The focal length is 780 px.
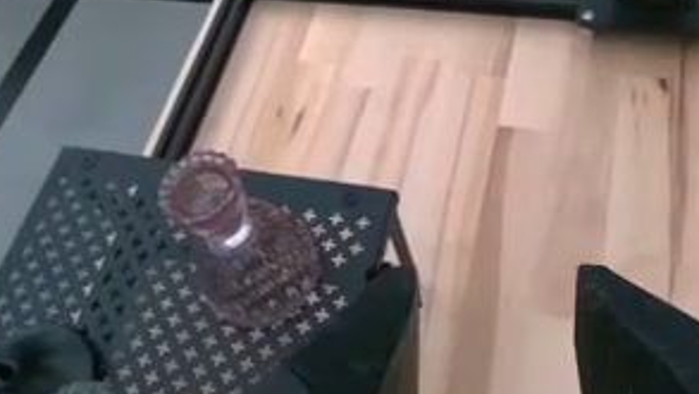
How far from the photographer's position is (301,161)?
63.0cm

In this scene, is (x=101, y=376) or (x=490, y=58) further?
(x=490, y=58)

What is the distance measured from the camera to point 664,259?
527mm

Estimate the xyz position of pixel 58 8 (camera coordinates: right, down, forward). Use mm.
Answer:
(-755, -496, 2093)

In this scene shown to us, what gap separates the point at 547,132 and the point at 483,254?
4.61 inches

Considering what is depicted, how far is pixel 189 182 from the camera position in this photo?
363 mm

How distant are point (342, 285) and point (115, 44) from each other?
172.4 centimetres

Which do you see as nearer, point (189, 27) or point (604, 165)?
point (604, 165)

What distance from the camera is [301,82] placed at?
673mm

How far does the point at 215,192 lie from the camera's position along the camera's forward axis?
0.36m

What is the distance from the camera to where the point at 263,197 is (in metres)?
0.46

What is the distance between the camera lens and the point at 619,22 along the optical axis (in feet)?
2.03

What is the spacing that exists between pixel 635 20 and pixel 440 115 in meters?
0.18

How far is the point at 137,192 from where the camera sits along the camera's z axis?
480 millimetres

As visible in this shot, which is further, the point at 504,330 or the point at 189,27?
the point at 189,27

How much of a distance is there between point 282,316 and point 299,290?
1.6 centimetres

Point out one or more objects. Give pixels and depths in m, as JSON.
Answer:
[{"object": "pink cup", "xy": [237, 239], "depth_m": 0.374}]

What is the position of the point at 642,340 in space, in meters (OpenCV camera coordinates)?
(0.031, 0.015, 0.078)
